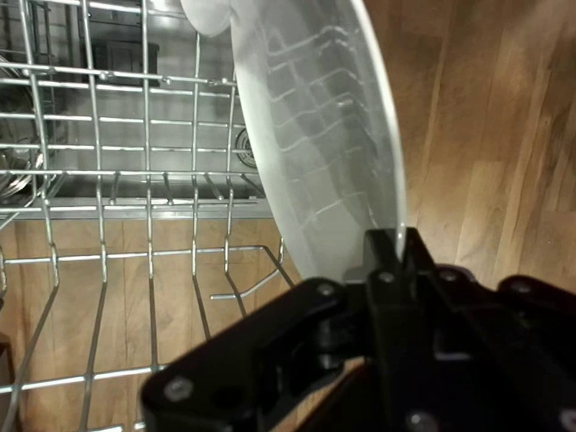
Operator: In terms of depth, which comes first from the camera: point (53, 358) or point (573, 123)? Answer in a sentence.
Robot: Of point (53, 358) and point (573, 123), the lower depth value goes to point (53, 358).
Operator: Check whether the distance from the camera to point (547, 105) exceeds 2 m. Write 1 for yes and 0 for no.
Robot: 0
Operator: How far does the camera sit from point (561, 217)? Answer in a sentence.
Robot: From where the picture was taken, point (561, 217) is about 1.35 m away.
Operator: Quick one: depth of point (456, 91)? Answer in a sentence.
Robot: The distance from the camera to point (456, 91) is 1.12 m.
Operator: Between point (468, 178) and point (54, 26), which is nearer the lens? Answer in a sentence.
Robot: Comparing point (54, 26) with point (468, 178), the nearer to the camera is point (54, 26).
